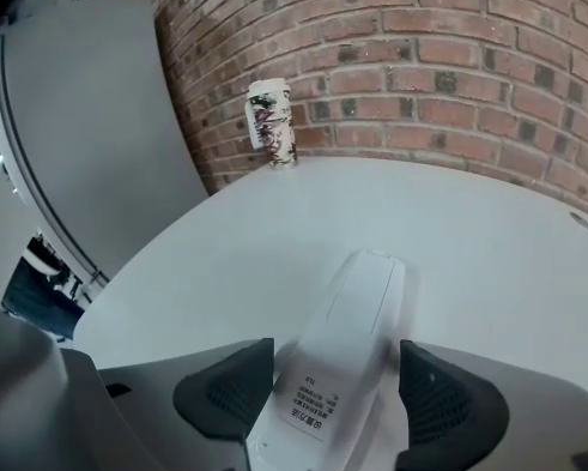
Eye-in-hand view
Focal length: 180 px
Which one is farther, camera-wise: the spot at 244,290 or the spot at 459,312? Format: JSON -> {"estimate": "spot at 244,290"}
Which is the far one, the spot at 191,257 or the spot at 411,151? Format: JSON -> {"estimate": "spot at 411,151"}
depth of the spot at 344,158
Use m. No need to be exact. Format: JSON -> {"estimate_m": 0.39}
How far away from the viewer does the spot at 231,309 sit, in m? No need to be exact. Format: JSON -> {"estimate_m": 0.15}
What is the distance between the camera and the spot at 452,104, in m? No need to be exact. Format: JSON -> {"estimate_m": 0.21}
